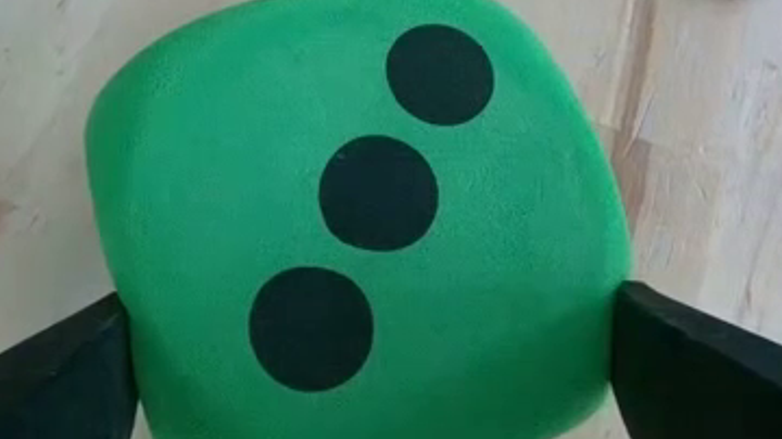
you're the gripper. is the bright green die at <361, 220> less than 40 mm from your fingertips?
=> Yes.
